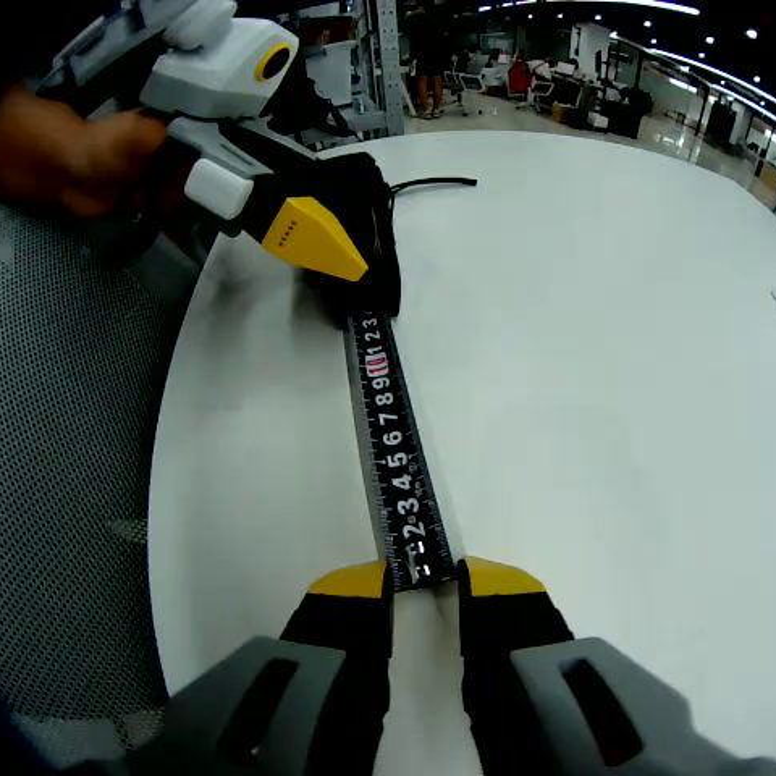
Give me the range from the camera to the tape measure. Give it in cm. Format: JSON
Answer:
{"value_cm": 12.8}
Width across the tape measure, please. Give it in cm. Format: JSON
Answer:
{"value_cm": 2.6}
